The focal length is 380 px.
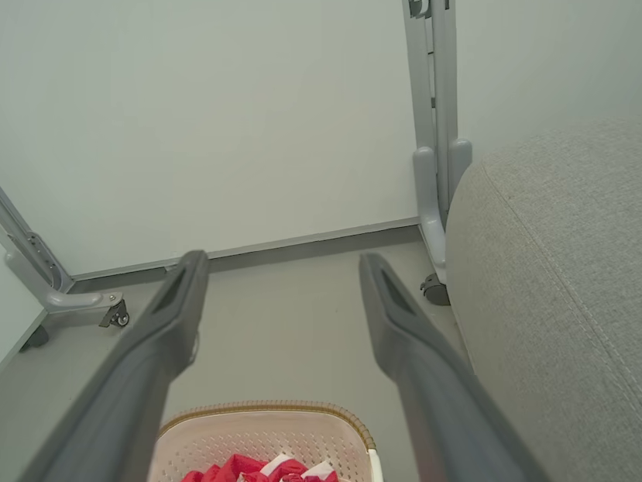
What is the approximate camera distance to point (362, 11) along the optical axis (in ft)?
2.06

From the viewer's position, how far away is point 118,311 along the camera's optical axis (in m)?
0.86

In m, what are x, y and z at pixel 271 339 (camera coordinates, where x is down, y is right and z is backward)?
(0.197, -0.100, -0.763)

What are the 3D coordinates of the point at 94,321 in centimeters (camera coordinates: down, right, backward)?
(21.1, -58.3, -91.3)

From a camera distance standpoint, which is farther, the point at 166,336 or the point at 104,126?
the point at 104,126

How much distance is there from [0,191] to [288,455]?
0.89m

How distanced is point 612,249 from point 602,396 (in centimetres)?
11.3

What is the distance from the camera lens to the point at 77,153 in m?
0.77

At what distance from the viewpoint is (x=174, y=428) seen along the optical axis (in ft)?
1.56

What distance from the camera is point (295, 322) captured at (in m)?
0.78

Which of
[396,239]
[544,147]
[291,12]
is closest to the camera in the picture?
[544,147]

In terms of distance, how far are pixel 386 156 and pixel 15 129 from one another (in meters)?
0.80

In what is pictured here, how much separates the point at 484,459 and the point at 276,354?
69.9 cm

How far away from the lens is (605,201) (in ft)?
1.14

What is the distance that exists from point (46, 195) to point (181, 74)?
18.57 inches

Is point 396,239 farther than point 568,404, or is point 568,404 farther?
point 396,239

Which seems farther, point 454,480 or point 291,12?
point 291,12

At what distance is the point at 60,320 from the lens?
0.94 metres

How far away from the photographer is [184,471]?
493 millimetres

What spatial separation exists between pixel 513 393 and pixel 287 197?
0.58 m

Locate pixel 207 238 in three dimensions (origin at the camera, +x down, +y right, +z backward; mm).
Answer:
(-6, -276, -896)

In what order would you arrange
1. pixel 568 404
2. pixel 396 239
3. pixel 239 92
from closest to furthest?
pixel 568 404, pixel 239 92, pixel 396 239

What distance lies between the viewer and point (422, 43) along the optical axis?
2.169 feet
